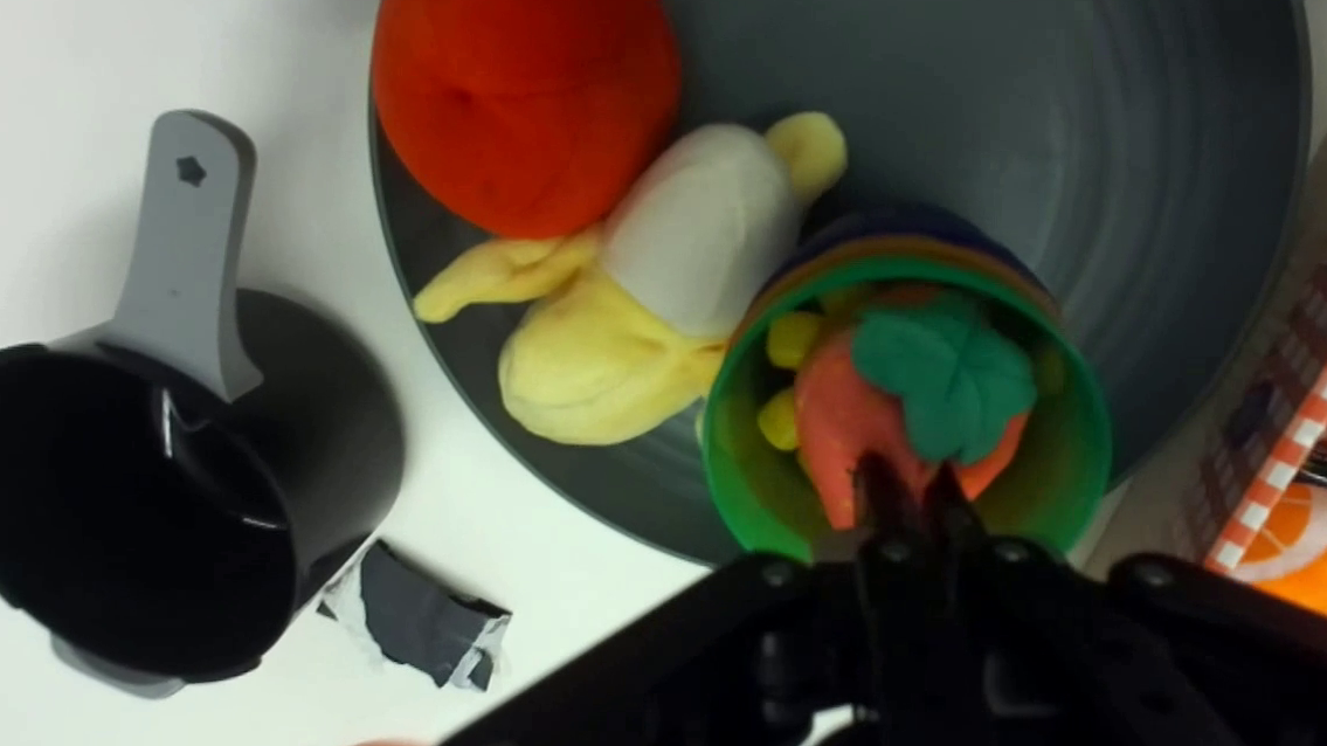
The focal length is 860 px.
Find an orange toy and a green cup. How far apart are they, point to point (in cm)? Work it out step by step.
Orange toy: pixel (527, 68), depth ~ 18.8 cm
Green cup: pixel (751, 477), depth ~ 18.7 cm
Offset across the image ~ 10.2 cm
Depth offset = 18.8 - 18.7 = 0.1 cm
Distance = sqrt(offset across the image**2 + depth offset**2) = sqrt(10.2**2 + 0.1**2) = 10.2 cm
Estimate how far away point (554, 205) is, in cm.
21.2
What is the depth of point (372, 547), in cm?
34.4
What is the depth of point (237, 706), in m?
0.401
